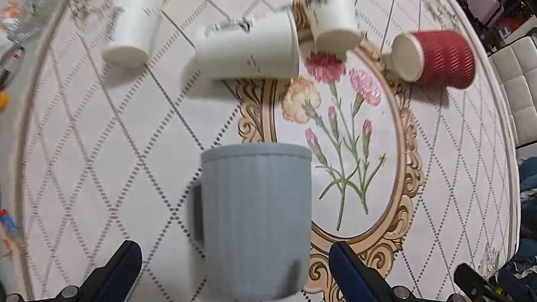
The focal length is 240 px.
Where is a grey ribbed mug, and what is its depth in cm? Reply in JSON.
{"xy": [256, 186], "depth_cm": 13.9}
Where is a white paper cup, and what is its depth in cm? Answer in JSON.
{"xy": [137, 12], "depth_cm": 19.1}
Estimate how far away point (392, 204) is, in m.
0.211
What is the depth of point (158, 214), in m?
0.220
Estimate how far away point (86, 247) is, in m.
0.218
